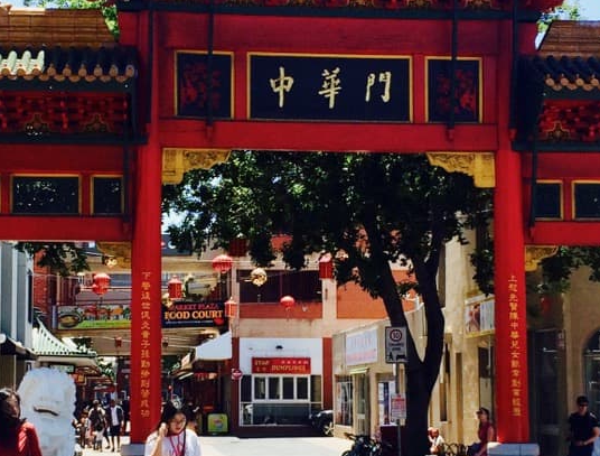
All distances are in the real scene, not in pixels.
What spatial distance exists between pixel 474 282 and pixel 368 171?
925 centimetres

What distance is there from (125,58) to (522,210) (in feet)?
19.4

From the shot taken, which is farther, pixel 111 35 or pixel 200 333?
pixel 200 333

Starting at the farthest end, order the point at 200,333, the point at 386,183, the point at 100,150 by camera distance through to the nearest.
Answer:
the point at 200,333, the point at 386,183, the point at 100,150

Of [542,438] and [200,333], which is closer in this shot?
[542,438]

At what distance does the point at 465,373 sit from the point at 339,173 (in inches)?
443

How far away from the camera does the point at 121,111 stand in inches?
680

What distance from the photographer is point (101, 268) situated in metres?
61.2

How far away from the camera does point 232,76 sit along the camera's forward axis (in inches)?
693

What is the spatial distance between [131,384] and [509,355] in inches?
205

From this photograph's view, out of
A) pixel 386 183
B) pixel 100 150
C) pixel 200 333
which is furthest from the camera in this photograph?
pixel 200 333

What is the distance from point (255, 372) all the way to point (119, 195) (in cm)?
3716

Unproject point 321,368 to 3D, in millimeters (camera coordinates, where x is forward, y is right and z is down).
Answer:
(55024, 930, 5956)

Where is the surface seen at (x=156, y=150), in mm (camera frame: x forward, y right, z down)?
(17372, -1929, -1036)

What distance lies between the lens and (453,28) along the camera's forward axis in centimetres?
1777

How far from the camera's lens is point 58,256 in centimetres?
2450

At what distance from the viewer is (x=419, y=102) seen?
1792 cm

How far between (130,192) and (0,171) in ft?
5.76

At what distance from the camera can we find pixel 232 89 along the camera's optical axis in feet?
57.7

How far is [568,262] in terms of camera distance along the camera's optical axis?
77.2 feet

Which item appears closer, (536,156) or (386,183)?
(536,156)

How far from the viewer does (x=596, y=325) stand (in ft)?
82.0

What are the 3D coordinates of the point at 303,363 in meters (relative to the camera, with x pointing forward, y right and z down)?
(54.82, 0.17, 5.74)
